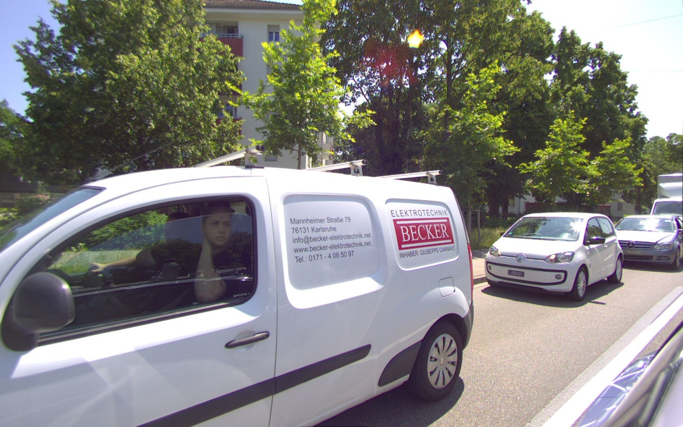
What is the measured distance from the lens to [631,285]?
7.12 m

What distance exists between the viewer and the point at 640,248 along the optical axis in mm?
9548

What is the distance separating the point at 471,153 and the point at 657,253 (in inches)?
244

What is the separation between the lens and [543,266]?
6.04m

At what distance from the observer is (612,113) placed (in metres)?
31.5

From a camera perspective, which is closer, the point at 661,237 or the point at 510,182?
the point at 661,237

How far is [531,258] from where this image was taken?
242 inches

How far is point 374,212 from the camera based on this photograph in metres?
2.55

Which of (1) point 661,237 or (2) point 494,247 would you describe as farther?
(1) point 661,237

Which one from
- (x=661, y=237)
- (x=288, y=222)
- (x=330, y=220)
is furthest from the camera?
(x=661, y=237)

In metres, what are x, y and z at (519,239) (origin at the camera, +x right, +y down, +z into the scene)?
(3.50, 0.55, 6.77)

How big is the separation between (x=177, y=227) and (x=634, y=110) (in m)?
45.9

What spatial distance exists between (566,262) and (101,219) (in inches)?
257

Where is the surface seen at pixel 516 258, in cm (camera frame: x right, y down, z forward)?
(324, 85, 638)

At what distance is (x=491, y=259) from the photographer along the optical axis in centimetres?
676

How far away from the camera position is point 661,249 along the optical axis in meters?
9.25

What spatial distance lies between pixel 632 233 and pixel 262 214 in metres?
12.0

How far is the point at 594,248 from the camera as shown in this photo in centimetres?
635

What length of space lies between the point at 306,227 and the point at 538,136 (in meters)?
25.8

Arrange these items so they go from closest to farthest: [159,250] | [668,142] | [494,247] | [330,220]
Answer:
[330,220], [159,250], [494,247], [668,142]

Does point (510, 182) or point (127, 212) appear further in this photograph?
point (510, 182)

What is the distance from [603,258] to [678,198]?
45.4ft

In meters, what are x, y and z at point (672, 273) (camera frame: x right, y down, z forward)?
(8.30, 1.52, 8.74)
